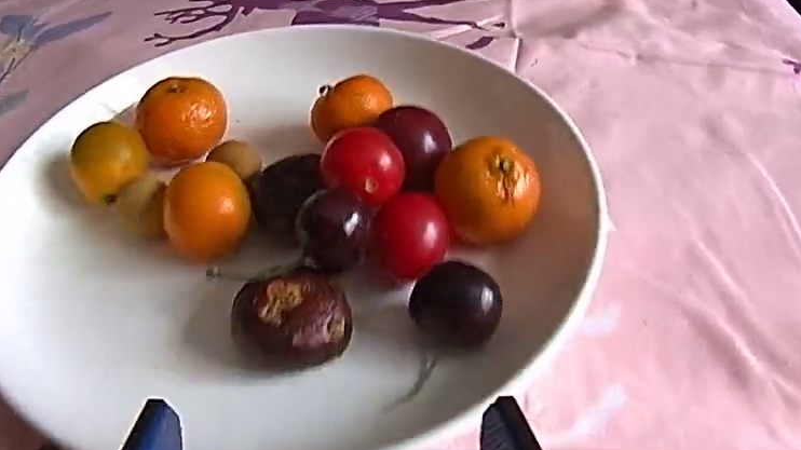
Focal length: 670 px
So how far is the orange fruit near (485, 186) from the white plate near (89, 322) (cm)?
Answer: 15.9
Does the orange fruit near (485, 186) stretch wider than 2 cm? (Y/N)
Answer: Y
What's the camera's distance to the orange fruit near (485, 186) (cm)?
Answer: 23.4
